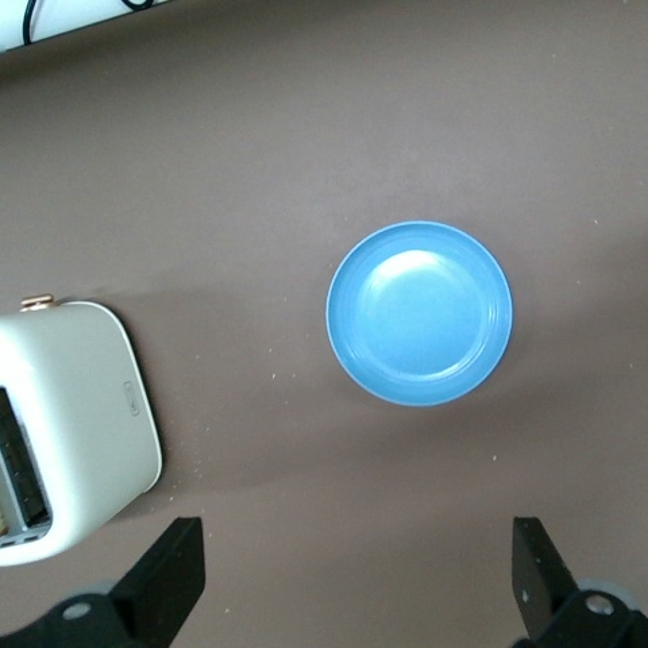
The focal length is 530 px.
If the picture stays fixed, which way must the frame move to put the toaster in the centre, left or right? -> Left.
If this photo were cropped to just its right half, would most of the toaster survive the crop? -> No.
